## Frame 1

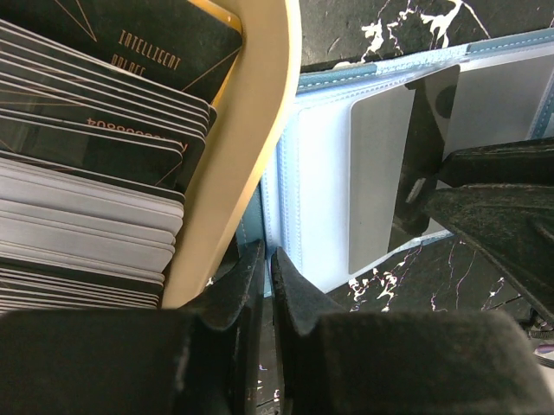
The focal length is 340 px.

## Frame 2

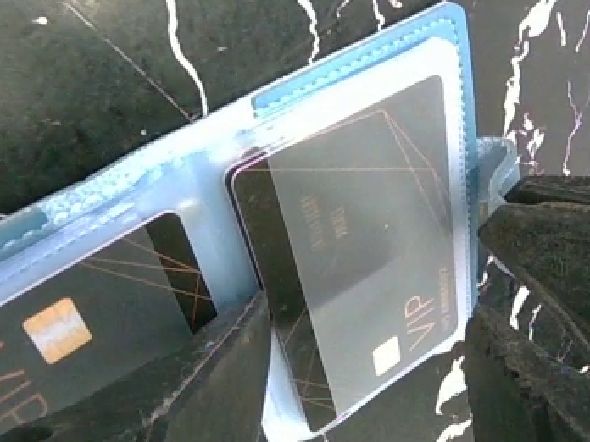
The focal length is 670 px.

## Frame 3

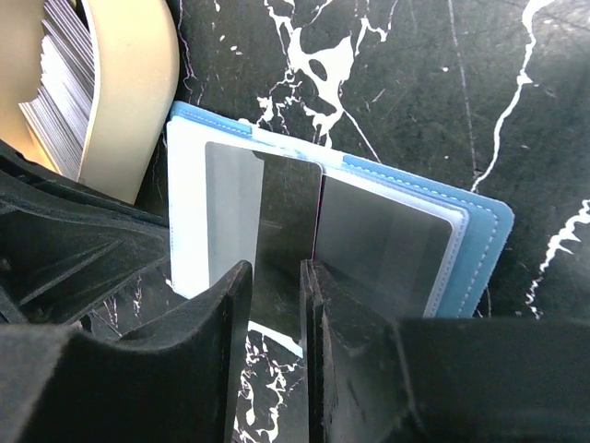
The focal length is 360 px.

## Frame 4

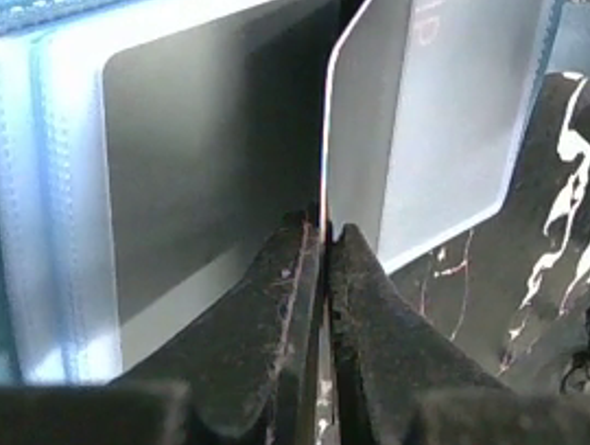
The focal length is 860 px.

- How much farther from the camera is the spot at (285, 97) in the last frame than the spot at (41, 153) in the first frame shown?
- 2.6 inches
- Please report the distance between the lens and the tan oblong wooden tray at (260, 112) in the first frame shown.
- 3.0 inches
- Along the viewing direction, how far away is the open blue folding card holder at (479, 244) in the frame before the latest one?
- 4.3 inches
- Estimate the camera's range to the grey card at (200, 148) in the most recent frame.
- 5.6 inches
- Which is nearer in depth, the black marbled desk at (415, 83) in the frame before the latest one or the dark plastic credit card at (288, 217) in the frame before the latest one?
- The black marbled desk
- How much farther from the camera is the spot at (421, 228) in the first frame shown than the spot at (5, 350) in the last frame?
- 1.2 inches
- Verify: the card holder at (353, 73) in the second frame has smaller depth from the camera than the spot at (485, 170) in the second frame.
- Yes
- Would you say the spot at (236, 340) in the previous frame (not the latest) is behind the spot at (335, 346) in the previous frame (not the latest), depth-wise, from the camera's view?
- Yes
